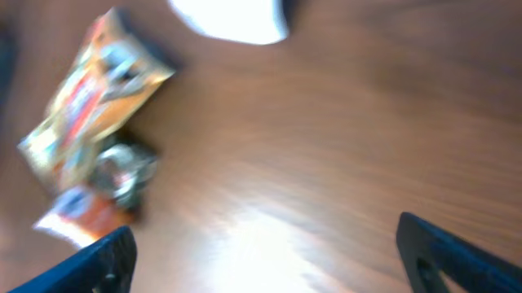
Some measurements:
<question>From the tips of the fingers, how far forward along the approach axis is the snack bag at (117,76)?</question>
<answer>roughly 20.0 centimetres</answer>
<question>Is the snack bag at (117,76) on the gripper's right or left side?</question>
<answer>left</answer>
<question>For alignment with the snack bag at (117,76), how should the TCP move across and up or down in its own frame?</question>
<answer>left by 14.6 centimetres / up by 2.4 centimetres</answer>
